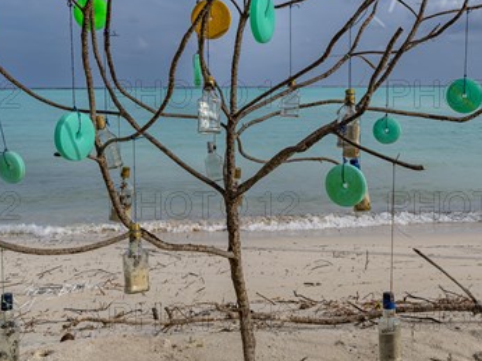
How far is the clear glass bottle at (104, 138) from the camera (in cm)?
259.6
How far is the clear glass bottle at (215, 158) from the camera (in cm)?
245.7
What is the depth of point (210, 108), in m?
2.18
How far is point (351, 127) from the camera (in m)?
2.86
